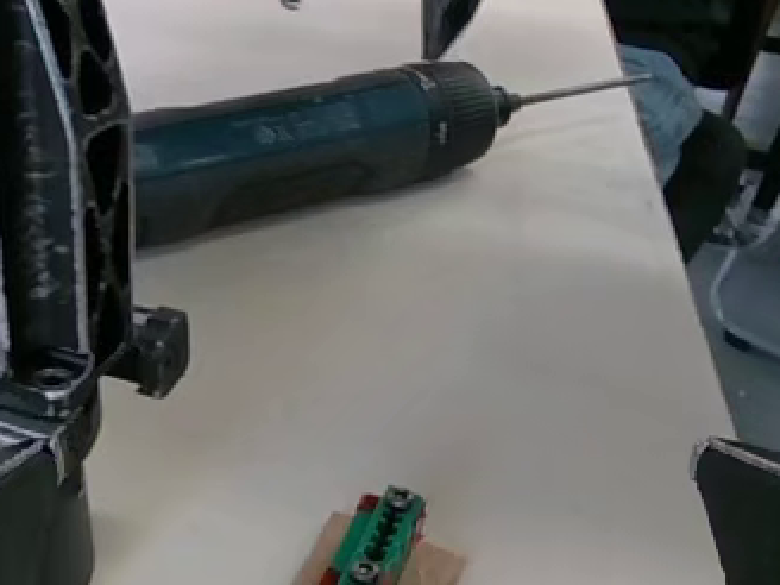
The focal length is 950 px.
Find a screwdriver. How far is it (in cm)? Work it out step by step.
Pixel: (229, 162)
Edges: (371, 71), (396, 188)
Span in the image = sqrt((396 - 371)^2 + (188 - 71)^2) = 120 px
Actual span ≈ 3.9 cm
Depth = focal length * actual span / span in the image = 950 * 3.9 / 120 = 30.9 cm
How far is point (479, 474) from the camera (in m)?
0.219
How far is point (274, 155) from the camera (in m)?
0.289
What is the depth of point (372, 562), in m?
0.175
